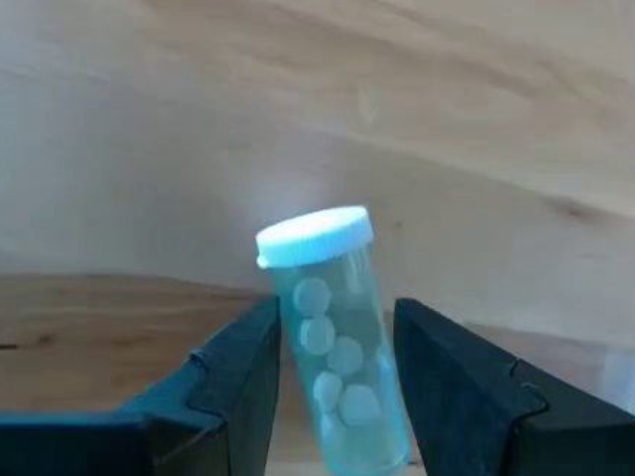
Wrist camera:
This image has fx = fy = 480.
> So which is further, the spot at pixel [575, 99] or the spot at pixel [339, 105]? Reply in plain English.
It would be the spot at pixel [575, 99].
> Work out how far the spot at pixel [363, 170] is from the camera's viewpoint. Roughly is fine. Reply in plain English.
About 5 in.
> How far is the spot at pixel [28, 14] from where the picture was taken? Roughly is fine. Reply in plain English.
I'd estimate 4 in.
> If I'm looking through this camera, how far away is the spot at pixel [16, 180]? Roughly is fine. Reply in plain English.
Its depth is about 4 in.
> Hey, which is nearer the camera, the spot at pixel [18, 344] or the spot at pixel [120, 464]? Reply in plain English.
Going with the spot at pixel [120, 464].
